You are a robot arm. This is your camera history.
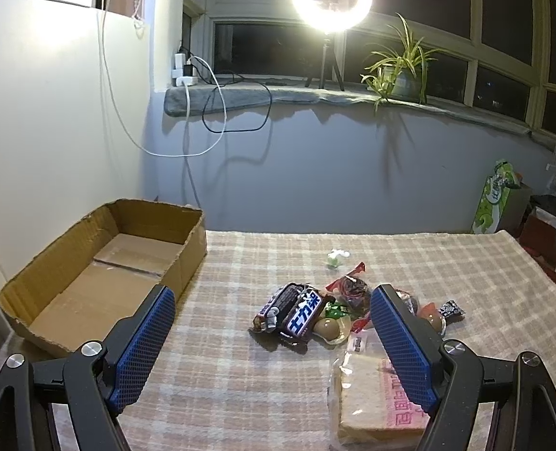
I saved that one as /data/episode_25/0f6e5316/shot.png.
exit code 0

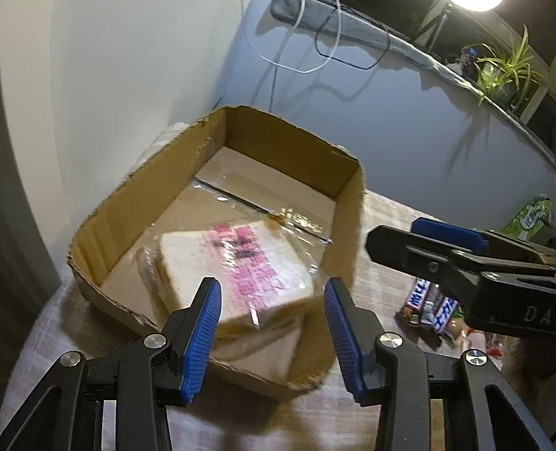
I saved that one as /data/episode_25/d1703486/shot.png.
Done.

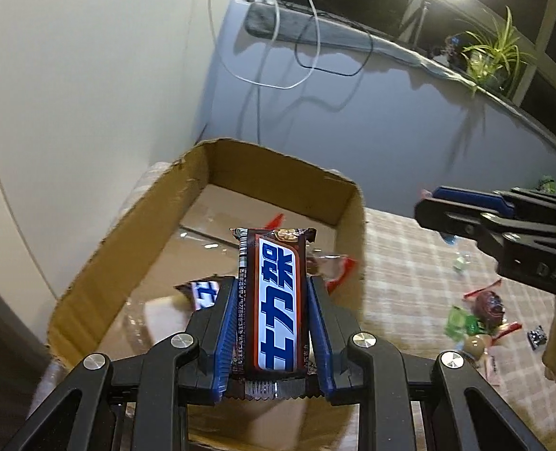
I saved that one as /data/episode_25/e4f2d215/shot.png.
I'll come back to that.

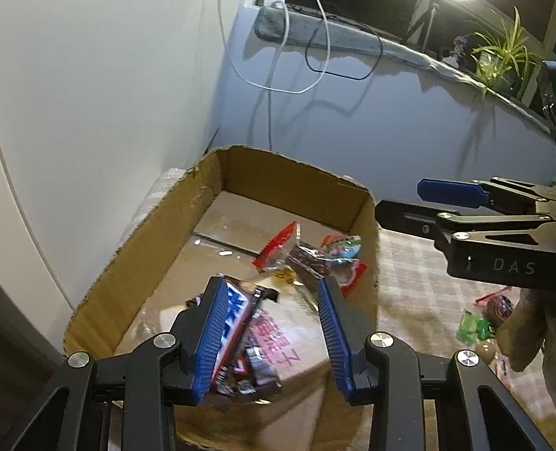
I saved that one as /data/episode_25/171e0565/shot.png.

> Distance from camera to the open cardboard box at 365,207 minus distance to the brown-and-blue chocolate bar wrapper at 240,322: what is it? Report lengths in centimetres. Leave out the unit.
14.9
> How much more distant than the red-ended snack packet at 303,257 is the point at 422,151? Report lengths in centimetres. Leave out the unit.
49.5
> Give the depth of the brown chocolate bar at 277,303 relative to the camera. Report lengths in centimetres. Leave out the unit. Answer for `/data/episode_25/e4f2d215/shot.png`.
10.7
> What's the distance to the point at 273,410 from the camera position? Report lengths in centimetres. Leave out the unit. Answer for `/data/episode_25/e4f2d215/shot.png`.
17.3
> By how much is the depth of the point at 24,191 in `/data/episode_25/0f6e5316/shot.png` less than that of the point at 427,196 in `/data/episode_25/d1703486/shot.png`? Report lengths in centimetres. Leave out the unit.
60.1
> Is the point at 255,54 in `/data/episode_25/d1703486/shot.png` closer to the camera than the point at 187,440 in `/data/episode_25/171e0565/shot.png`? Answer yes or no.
no
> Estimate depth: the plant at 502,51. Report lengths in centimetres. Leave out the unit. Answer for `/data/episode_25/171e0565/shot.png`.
53.8
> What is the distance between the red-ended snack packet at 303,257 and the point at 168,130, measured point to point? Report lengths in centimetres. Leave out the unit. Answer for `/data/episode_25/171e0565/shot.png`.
24.9
